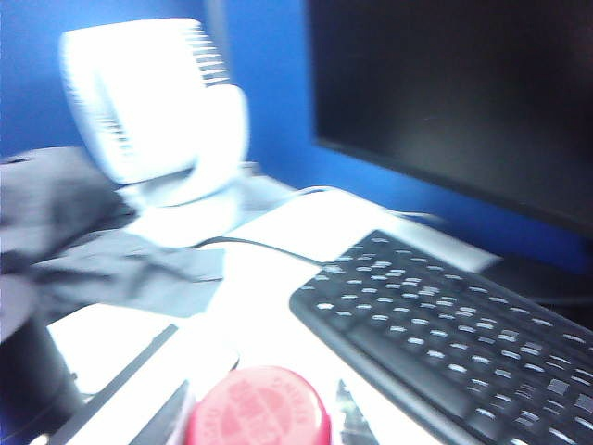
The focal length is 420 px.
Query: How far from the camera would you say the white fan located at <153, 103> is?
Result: Close to 49.0 cm.
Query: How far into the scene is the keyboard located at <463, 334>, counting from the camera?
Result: It's roughly 36.0 cm from the lens.
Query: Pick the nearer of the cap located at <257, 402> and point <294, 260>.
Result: The cap located at <257, 402>, I think.
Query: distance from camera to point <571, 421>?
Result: It's about 29.1 cm away.
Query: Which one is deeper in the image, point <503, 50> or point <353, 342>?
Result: Point <353, 342> is further.
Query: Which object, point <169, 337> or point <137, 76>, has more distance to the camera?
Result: Probably point <137, 76>.
